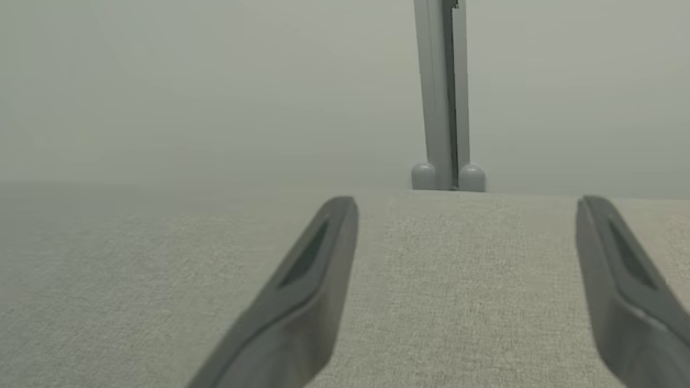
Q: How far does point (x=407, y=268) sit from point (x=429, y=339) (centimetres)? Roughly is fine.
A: 7 centimetres
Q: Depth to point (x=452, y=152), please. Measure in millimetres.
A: 806 millimetres
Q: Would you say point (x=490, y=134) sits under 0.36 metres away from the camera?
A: no
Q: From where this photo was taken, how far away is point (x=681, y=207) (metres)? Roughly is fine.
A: 0.40 metres
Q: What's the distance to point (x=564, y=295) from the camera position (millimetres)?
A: 317 millimetres
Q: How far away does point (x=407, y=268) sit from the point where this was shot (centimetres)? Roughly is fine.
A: 36 centimetres
